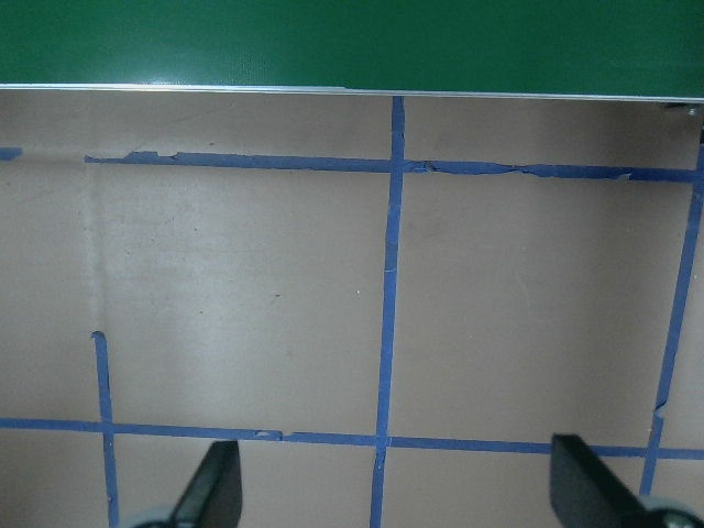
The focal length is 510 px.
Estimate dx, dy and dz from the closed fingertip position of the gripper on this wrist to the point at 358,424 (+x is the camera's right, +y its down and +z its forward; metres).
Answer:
(-0.008, 0.084, 0.293)

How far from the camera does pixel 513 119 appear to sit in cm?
39.5

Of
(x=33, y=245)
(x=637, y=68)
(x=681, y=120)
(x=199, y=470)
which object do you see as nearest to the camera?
(x=199, y=470)

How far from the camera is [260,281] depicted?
42.8 cm

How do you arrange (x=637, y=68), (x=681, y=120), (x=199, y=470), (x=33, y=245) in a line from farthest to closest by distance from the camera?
1. (x=33, y=245)
2. (x=681, y=120)
3. (x=637, y=68)
4. (x=199, y=470)

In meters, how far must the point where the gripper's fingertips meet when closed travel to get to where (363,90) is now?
0.235

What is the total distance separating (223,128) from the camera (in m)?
0.402

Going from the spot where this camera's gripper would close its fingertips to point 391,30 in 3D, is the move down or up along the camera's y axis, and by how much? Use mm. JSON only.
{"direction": "up", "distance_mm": 203}

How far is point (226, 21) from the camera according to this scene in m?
0.320

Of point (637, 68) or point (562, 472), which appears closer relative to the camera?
point (562, 472)

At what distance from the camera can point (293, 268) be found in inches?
16.73

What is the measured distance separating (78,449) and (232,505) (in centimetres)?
40.8

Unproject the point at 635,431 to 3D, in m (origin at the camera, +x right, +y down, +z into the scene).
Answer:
(0.246, 0.147, 0.447)

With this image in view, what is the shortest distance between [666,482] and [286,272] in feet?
1.269

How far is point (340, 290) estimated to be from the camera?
42.8cm

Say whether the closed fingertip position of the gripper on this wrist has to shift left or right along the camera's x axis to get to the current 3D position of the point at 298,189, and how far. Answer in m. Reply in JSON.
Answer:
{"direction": "left", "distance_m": 0.056}

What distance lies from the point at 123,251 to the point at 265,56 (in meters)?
0.209

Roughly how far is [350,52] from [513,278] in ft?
0.726

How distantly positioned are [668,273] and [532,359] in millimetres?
129

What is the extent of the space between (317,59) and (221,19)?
0.065 m

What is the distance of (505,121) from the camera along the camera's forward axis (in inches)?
15.57

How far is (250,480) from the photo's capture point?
46.7cm

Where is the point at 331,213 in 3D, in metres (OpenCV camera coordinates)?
(-0.018, -0.041, 0.415)

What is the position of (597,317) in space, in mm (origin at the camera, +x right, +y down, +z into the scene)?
(203, 44, 426)

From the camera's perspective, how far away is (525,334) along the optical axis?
431 millimetres

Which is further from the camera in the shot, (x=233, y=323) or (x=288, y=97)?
(x=233, y=323)
